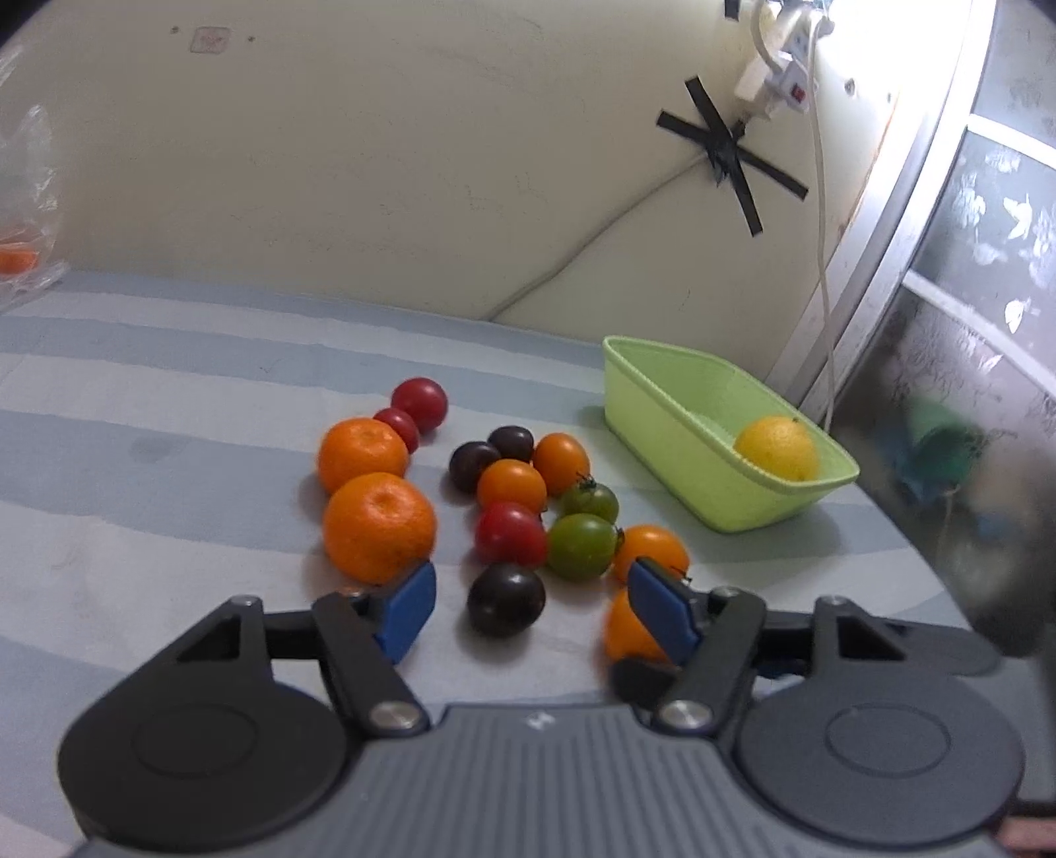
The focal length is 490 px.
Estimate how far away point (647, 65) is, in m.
0.348
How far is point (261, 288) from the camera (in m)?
0.364
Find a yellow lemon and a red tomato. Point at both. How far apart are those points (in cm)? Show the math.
Yellow lemon: at (779, 445), depth ≈ 29.7 cm
Red tomato: at (511, 534), depth ≈ 18.8 cm
Difference in the image plane ≈ 17.1 cm
Depth difference = 29.7 − 18.8 = 10.9 cm
Distance = √(difference in the image plane² + depth difference²) = √(17.1² + 10.9²) = 20.3 cm
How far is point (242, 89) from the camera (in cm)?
25.9
